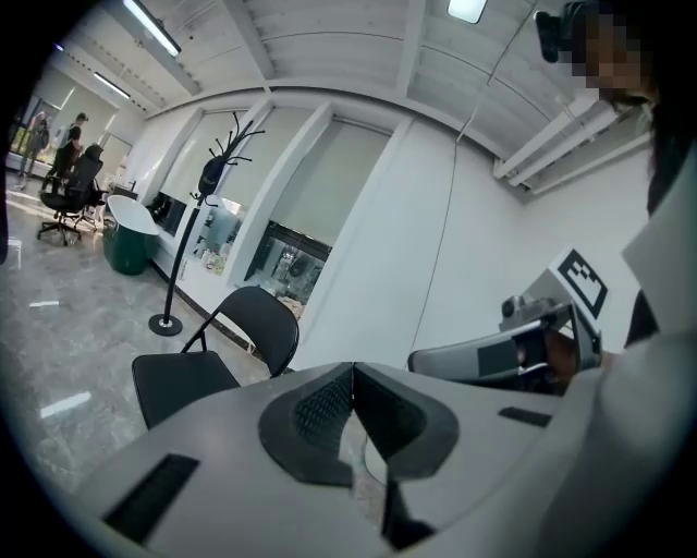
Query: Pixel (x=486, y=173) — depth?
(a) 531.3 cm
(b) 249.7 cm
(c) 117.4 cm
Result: c
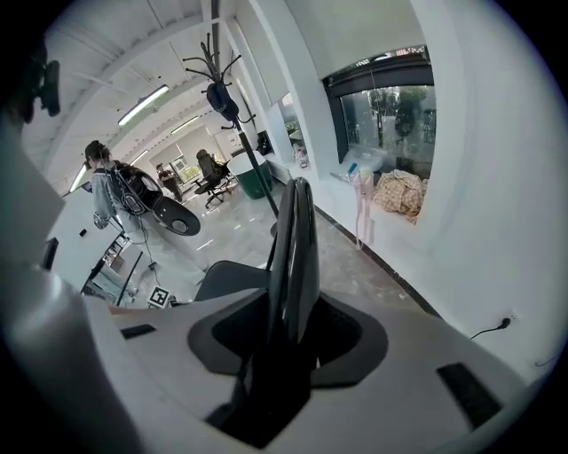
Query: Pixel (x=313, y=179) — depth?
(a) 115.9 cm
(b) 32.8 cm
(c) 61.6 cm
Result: a
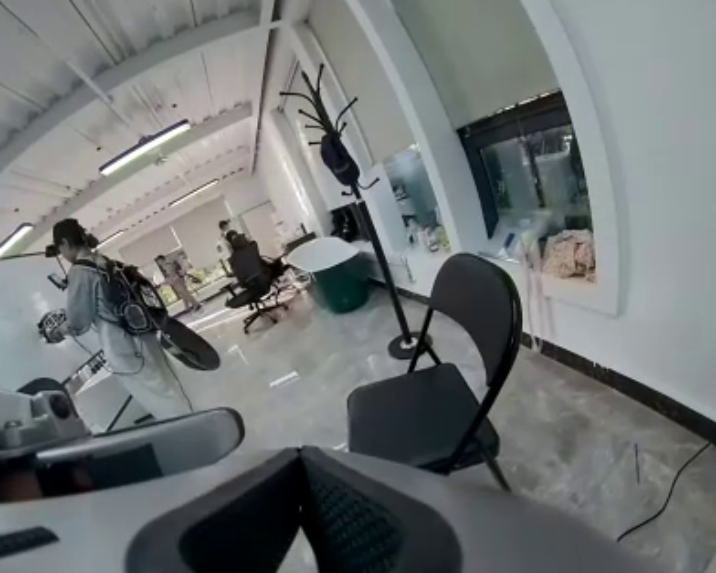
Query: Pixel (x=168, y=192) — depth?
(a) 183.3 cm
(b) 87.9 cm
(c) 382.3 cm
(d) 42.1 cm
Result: c
